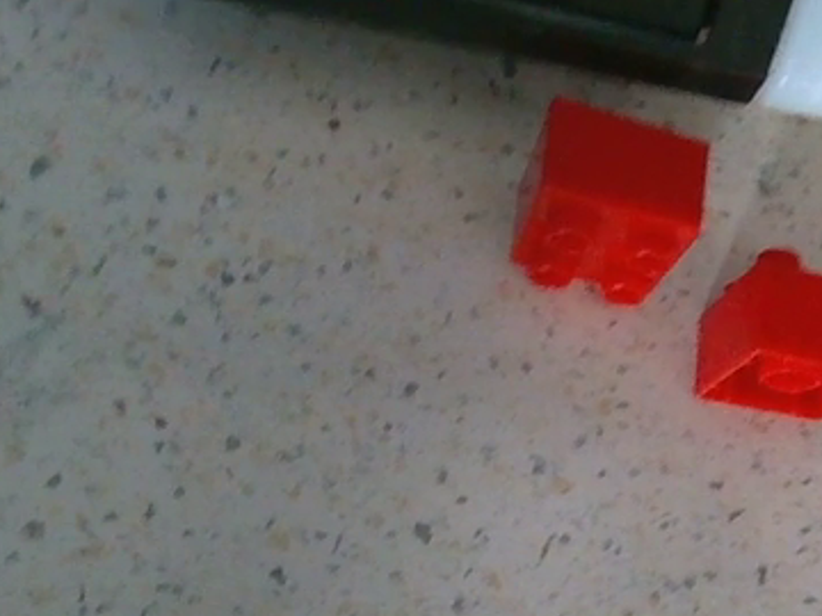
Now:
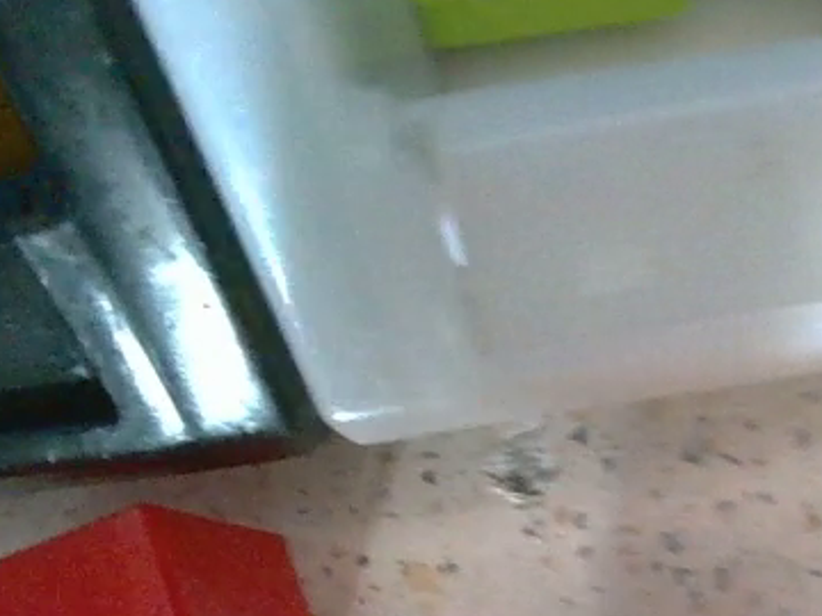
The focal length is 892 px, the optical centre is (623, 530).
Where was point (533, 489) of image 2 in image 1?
[769, 190]
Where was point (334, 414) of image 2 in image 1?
[784, 80]
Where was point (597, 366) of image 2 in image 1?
out of view
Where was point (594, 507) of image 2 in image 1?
[797, 208]
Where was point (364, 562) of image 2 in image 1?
hidden
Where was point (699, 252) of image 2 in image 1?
out of view
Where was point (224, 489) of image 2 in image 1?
hidden
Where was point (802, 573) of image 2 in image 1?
out of view
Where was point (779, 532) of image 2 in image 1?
out of view
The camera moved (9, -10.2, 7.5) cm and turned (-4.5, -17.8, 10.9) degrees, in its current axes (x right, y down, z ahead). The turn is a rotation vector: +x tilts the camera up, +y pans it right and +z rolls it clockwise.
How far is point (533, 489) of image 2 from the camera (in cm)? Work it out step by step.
Same point in image 1: (769, 190)
Lens distortion: small
Corrected for the turn = (769, 190) rotated by (4.5, 17.8, -10.9) degrees = (1002, 16)
Disparity in y = 16 - 489 = -473 px
Pixels from centre = 16 - 530 = -514 px
Depth = (focal length * move down - pixels from centre * move ahead) / disparity = (892 * (-10.2) - (-514) * 7.5) / (-473) = (-9098.4 - (-3855)) / (-473) = -5243.4 / (-473) = 11.1 cm
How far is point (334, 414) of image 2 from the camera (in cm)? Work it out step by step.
Same point in image 1: (784, 80)
Lens distortion: small
Corrected for the turn = (784, 80) rotated by (4.5, 17.8, -10.9) degrees = (998, -118)
Disparity in x = 998 - 334 = 664 px
Pixels from centre = 998 - 623 = 375 px
Depth = (focal length * move right - pixels from centre * move ahead) / disparity = (892 * 9 - 375 * 7.5) / 664 = (8028 - 2812.5) / 664 = 5215.5 / 664 = 7.9 cm
